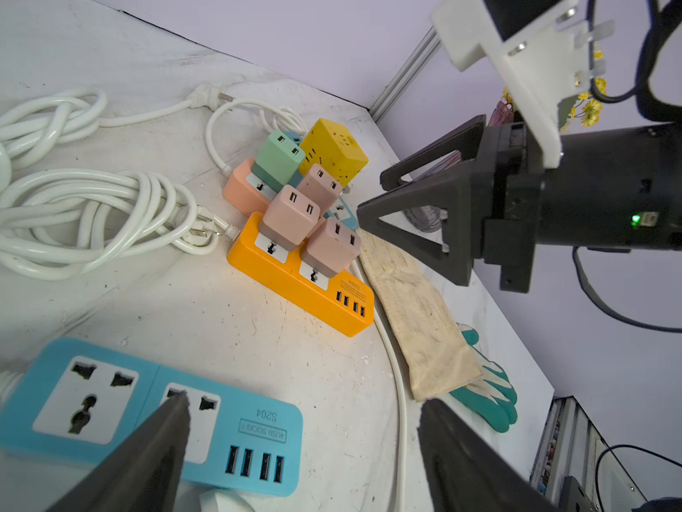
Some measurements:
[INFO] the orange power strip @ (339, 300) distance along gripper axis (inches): 6.9
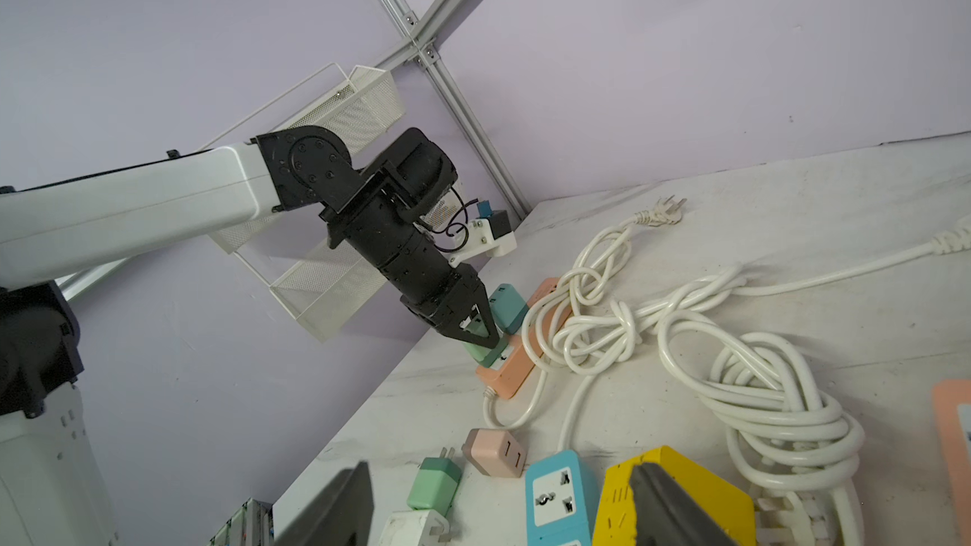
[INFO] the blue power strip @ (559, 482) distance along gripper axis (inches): 5.0
